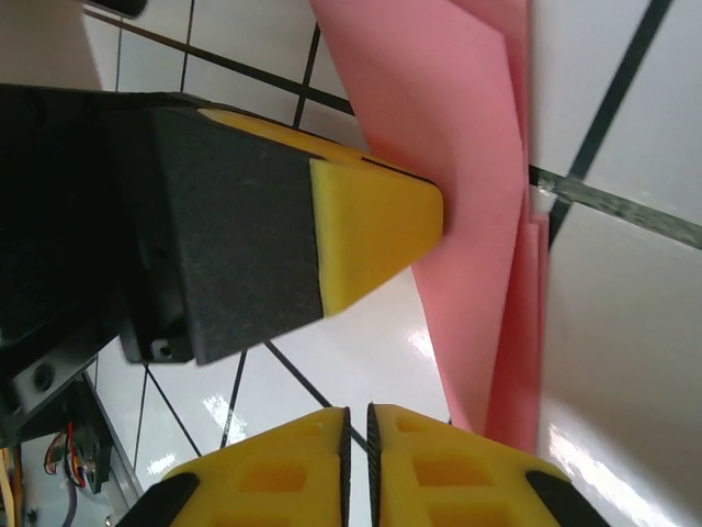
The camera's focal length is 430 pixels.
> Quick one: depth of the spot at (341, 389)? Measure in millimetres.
154 millimetres, roughly.
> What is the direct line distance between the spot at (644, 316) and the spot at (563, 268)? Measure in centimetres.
It's about 1.8 centimetres.
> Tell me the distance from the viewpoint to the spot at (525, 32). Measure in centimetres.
Estimated at 9.8 centimetres.
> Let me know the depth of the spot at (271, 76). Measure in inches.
It's 6.6 inches away.
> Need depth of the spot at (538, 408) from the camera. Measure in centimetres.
Around 10.3 centimetres.
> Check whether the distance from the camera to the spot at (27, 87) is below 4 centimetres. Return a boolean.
false
